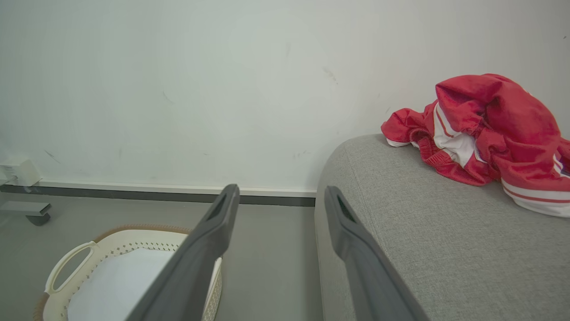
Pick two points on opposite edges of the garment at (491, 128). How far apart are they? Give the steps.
Real size: about 13.3 cm
Endpoints: (470, 184), (511, 80)
Size in the image = sqrt((511 - 470)^2 + (184 - 80)^2) = 112 px
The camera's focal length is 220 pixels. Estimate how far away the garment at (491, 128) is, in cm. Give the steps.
Distance from the camera = focal length * real size / size in the image = 220 * 13.3 / 112 = 26.1 cm
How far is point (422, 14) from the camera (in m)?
0.443
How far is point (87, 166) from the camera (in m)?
0.723
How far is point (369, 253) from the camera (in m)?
0.072
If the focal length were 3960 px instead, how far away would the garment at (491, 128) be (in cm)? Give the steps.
Distance from the camera = focal length * real size / size in the image = 3960 * 13.3 / 112 = 470.2 cm
